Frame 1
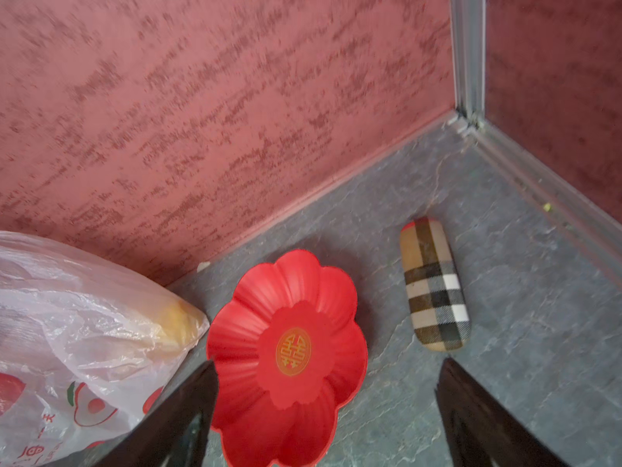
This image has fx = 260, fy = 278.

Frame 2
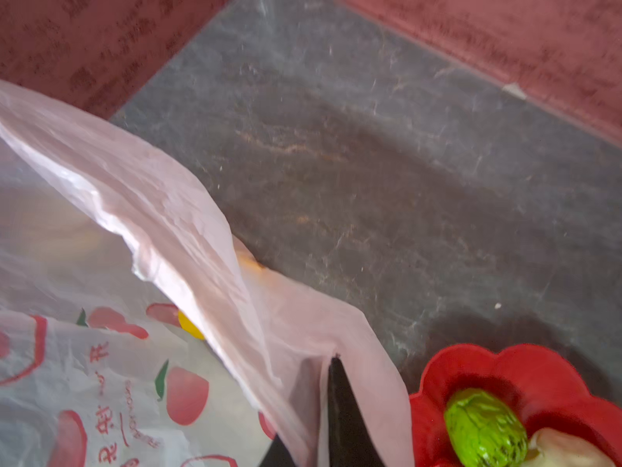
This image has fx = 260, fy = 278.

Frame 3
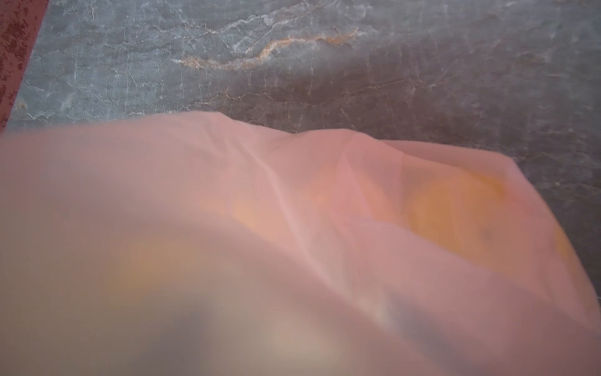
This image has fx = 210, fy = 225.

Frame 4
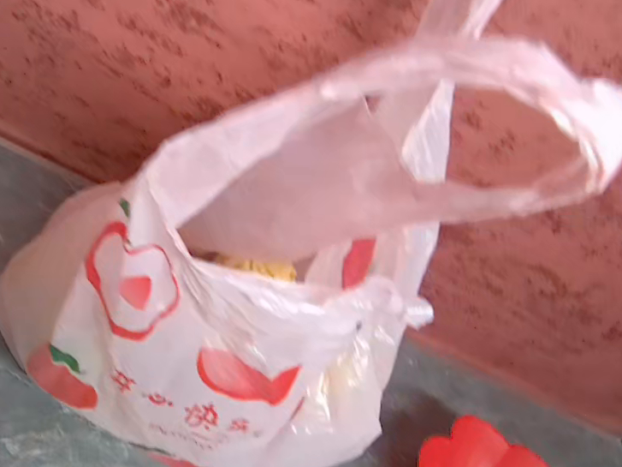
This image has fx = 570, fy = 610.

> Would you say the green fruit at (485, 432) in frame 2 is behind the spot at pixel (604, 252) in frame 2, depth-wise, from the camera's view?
No
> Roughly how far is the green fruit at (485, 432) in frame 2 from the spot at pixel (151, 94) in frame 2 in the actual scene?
65.5 centimetres
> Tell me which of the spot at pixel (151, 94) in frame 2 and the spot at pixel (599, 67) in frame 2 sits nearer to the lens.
The spot at pixel (599, 67) in frame 2
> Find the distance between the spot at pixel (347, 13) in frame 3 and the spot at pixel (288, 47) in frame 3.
5.6 centimetres
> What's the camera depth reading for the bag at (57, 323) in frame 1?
40.1 centimetres
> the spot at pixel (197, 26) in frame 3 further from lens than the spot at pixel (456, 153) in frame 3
Yes
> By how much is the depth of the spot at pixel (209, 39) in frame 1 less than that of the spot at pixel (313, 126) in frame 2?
10.4 centimetres
